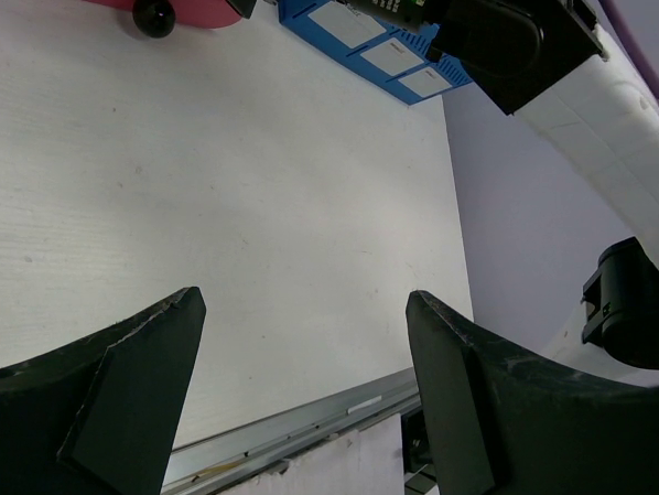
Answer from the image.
Operator: Which is further into the scene, the surface at <285, 272> or the surface at <474, 470>?
Robot: The surface at <285, 272>
Operator: Please report how much more distance separates the camera from the surface at <184, 237> than from the surface at <528, 92>. Measure in m.
Robot: ~0.08 m
Operator: Estimate the distance from the camera to the surface at <226, 298>. Measure in m.
Robot: ~0.36 m
Operator: At what distance from the camera does the surface at <28, 347> appear, in m?
Robot: ~0.24 m
Operator: Depth to the surface at <58, 287>, please. Measure in m.
Robot: ~0.26 m
Operator: Find the real distance, not the image one, between the surface at <226, 298> and the surface at <184, 237>. Measure in m.
Robot: ~0.06 m
